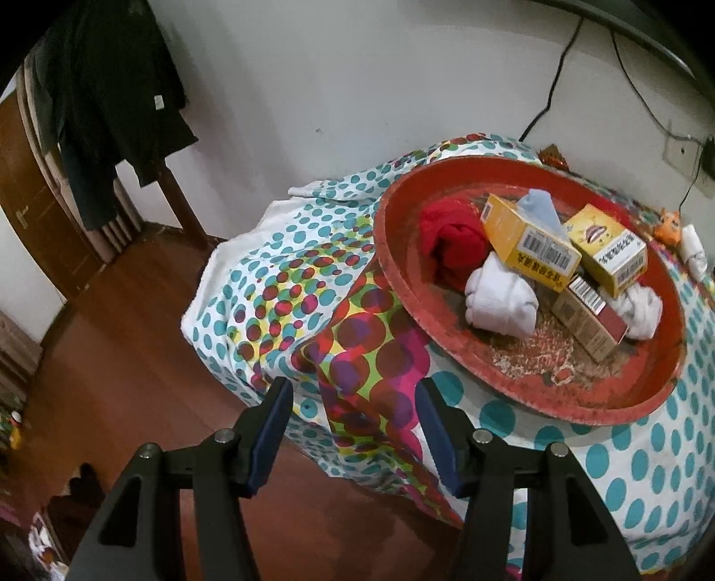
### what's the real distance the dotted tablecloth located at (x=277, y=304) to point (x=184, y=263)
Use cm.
Approx. 133.1 cm

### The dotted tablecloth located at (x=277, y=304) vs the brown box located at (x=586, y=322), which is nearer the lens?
The brown box

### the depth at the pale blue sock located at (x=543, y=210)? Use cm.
Approx. 19.2 cm

